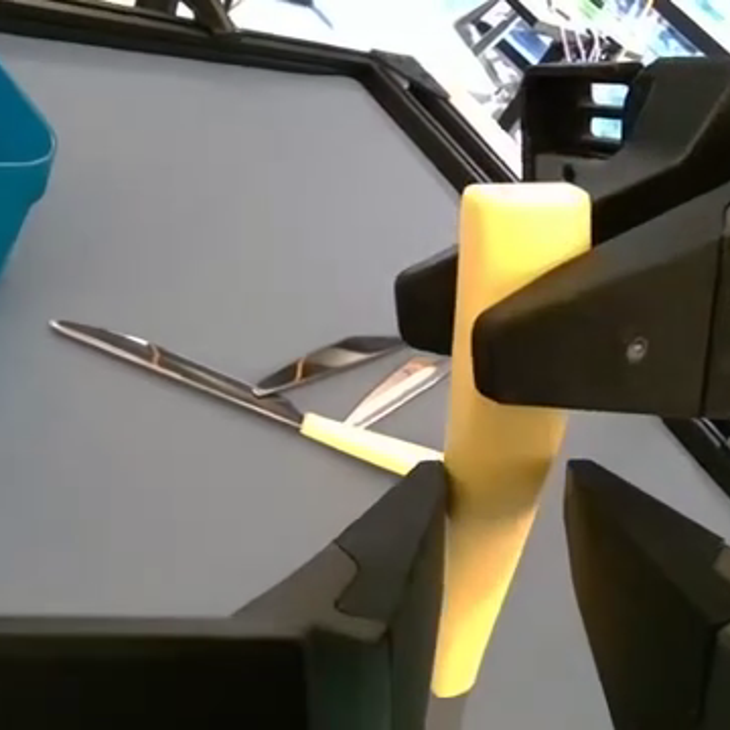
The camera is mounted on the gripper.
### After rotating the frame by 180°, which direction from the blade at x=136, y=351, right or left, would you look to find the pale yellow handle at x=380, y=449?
left

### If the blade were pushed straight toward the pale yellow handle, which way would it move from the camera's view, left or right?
right

